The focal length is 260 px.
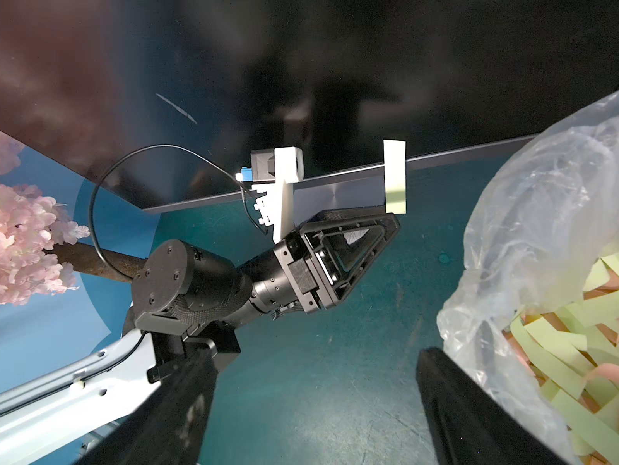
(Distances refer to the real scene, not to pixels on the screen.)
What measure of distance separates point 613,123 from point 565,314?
7.23 inches

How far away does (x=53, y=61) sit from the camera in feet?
0.728

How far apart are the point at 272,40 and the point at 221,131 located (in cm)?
11.3

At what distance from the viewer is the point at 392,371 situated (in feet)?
1.271

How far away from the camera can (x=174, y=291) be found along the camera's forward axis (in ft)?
0.685

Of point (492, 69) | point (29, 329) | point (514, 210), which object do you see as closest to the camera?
point (514, 210)

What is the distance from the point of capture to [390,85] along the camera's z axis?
0.645 ft

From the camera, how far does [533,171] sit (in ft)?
0.456

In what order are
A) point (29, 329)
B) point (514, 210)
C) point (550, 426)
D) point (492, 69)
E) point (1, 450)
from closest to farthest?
point (550, 426)
point (514, 210)
point (492, 69)
point (1, 450)
point (29, 329)

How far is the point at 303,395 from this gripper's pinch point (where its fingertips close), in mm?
400

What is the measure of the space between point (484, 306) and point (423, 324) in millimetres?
288

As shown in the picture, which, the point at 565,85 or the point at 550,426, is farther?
the point at 565,85

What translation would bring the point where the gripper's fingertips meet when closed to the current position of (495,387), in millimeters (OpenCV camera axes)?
(84, 19, 23)

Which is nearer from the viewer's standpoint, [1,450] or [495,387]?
[495,387]

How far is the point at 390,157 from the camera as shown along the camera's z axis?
248 millimetres

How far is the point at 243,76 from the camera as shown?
21.1cm

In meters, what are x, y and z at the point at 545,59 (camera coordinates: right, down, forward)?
(0.153, -0.105, 0.164)

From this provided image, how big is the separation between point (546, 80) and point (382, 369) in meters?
0.364

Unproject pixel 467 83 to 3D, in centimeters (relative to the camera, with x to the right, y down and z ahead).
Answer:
(11.5, -10.1, 18.5)

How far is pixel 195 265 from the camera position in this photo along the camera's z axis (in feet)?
0.705

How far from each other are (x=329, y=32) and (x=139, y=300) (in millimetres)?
253

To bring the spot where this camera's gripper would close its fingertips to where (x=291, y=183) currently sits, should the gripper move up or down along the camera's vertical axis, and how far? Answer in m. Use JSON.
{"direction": "up", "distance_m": 0.092}

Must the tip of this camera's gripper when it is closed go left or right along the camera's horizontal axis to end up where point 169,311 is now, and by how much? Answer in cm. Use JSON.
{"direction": "left", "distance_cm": 11.6}

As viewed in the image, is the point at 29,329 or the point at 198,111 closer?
the point at 198,111

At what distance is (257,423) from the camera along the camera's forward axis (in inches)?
18.39

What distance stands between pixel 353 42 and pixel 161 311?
9.45 inches

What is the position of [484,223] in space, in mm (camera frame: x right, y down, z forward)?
(98, -5, 146)
